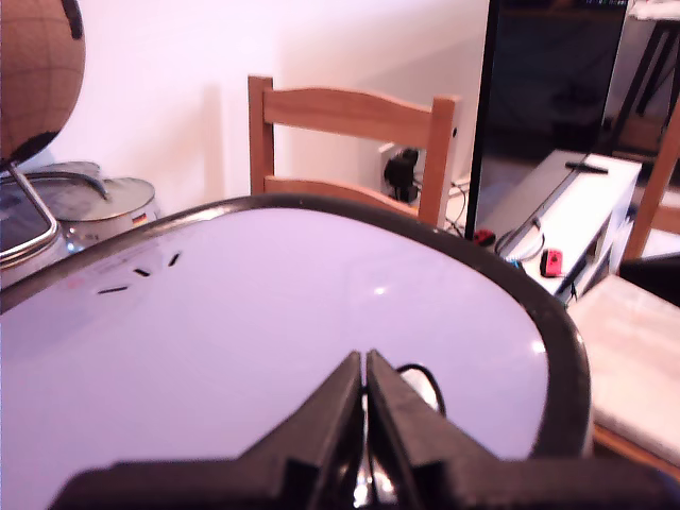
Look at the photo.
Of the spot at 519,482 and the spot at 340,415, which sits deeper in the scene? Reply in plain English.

the spot at 340,415

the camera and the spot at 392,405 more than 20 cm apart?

no

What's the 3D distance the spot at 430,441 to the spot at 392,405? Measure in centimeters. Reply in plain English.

Just about 1.5 cm.

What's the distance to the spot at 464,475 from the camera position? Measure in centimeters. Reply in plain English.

Looks like 5.5 cm.

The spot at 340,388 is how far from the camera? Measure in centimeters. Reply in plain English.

10.7 cm from the camera.

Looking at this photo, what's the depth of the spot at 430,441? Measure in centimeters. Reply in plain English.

Somewhere near 8.4 cm.

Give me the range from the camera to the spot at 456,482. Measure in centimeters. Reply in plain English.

It's roughly 5.4 cm from the lens.

